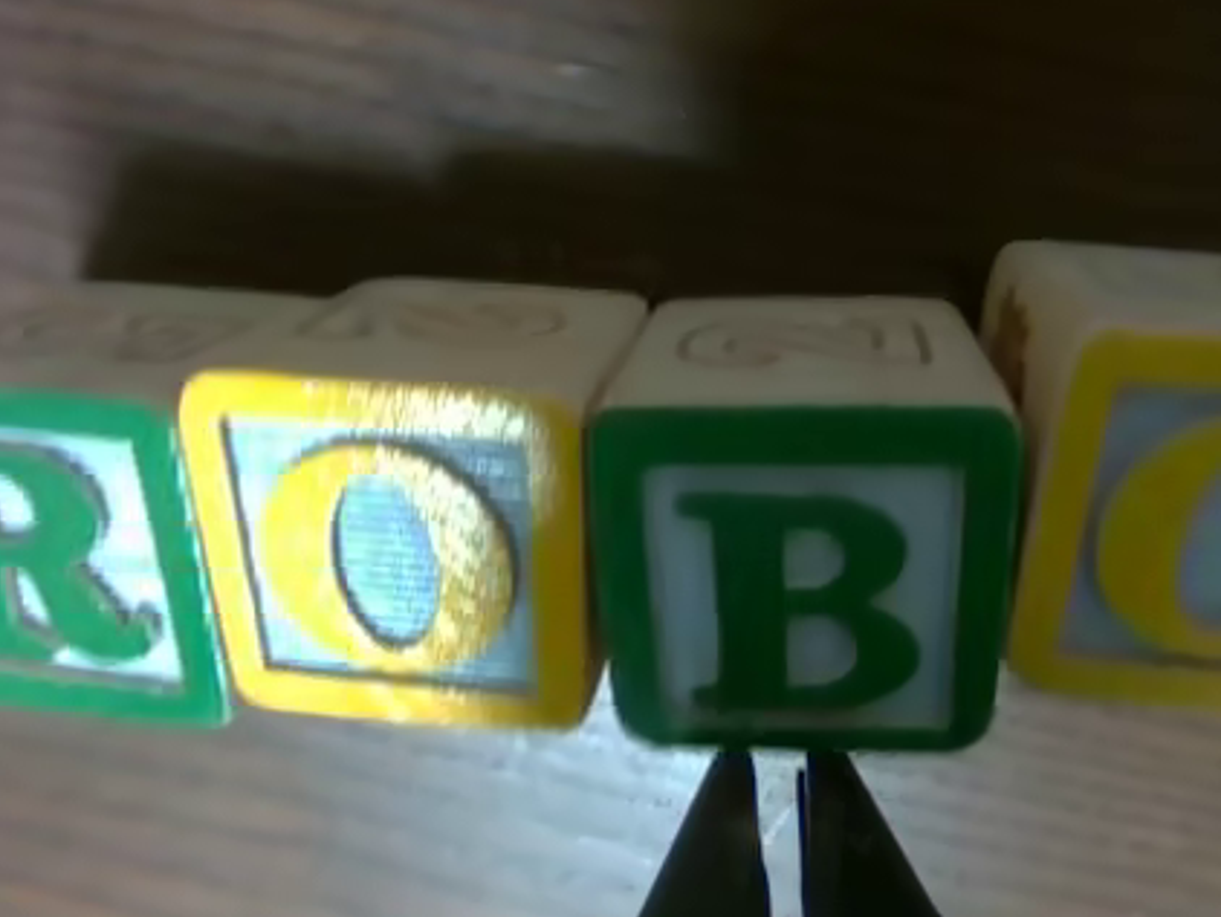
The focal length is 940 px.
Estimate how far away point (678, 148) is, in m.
0.087
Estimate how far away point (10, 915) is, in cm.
13.6
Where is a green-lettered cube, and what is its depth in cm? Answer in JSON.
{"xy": [805, 438], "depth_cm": 6.4}
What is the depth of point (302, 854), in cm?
12.7
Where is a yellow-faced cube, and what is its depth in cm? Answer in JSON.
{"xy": [380, 429], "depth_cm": 6.7}
